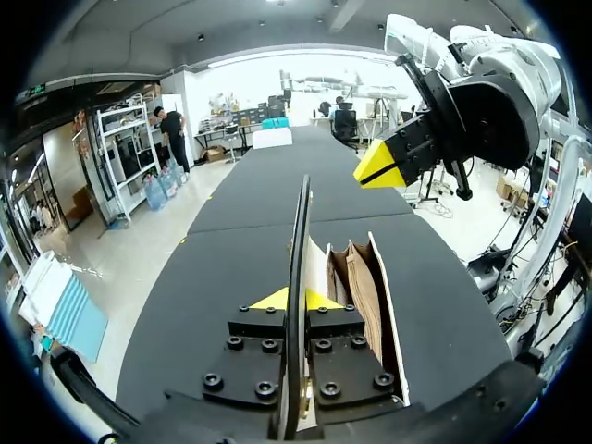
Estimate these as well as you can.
Query: Along the viewing direction, how far away is the spot at pixel (440, 102)? [metres] A rough figure will do.
Result: 0.10
Query: Roughly how much farther back than the spot at pixel (216, 293) is the spot at pixel (252, 113)? [metres] A rough figure will do.
Result: 4.08
Query: How far back from the lens is the spot at pixel (252, 314)? [metres] A rough figure will do.
Result: 0.08
Query: Of the spot at pixel (425, 341) and the spot at pixel (278, 313), which lies nearer to the camera?
Result: spot at pixel (278, 313)
Query: I'd like the distance from the camera to the spot at pixel (420, 196). [metres] A rough figure will do.
Result: 2.03
Query: How much is the distance from the spot at pixel (216, 293) to the spot at pixel (252, 314)? [metres] A rough figure will do.
Result: 0.30
